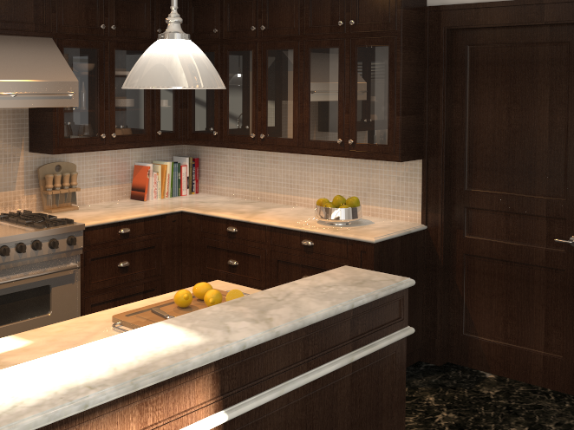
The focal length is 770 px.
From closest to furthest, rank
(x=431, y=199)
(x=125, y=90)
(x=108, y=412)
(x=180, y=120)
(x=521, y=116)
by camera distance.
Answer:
1. (x=108, y=412)
2. (x=521, y=116)
3. (x=431, y=199)
4. (x=125, y=90)
5. (x=180, y=120)

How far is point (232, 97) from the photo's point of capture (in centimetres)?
566

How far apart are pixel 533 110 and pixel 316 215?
4.95ft

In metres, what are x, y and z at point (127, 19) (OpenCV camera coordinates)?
(-1.18, -1.43, 5.47)

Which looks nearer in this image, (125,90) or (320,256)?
(320,256)

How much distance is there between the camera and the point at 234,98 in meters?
5.65

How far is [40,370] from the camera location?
2.00m

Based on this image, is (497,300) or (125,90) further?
(125,90)

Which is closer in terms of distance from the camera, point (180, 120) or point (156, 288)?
point (156, 288)

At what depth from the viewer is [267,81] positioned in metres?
5.42

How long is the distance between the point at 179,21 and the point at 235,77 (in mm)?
3394

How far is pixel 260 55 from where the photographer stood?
5427 mm

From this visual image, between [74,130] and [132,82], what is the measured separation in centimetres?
322

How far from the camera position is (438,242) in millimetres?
5051

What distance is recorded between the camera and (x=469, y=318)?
510 centimetres

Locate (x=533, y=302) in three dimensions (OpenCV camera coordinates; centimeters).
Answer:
(150, 53, 481)

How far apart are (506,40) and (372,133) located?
101 centimetres

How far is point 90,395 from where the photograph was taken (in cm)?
186

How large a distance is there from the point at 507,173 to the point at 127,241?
257 centimetres

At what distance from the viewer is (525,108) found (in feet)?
15.3

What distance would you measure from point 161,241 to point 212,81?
348 centimetres

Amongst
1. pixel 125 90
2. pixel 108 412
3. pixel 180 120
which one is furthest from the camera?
pixel 180 120

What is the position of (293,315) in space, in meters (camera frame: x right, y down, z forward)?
(0.02, 0.31, 2.48)
